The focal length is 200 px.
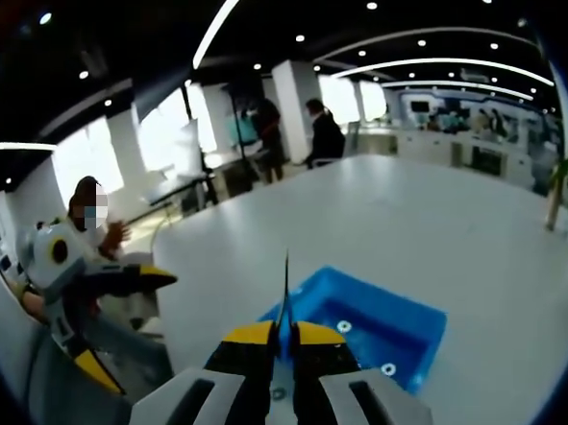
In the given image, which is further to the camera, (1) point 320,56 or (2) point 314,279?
(1) point 320,56

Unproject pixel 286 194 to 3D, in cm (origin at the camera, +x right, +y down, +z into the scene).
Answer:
(1.0, -6.3, 70.7)

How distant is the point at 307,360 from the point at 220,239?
0.462 meters

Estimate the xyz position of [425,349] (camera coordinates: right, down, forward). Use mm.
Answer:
(157, 149, 145)

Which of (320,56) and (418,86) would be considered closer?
(320,56)

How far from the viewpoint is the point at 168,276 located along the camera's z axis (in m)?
0.202

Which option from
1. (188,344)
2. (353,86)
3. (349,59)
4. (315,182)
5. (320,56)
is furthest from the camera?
(353,86)

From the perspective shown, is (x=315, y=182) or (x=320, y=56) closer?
(x=315, y=182)

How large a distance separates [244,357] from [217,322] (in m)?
0.234

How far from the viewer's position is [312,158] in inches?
75.13

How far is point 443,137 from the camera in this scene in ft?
5.839

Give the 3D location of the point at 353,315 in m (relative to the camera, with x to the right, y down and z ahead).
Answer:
(0.088, 0.129, 0.224)

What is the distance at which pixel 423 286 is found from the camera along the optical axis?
9.21 inches

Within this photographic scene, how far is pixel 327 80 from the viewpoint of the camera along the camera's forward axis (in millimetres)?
4099

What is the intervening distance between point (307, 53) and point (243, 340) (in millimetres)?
4446

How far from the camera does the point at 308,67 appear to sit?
10.890ft

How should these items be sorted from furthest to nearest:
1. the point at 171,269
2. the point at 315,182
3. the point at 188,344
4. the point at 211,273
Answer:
the point at 315,182, the point at 171,269, the point at 211,273, the point at 188,344

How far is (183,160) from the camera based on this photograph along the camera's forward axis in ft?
3.004

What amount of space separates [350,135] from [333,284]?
68.56 inches

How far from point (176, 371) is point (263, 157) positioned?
7.786ft

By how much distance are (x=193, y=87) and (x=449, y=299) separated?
448.6 centimetres

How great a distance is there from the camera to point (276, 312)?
20.3 centimetres

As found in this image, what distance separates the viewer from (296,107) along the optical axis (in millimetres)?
3540
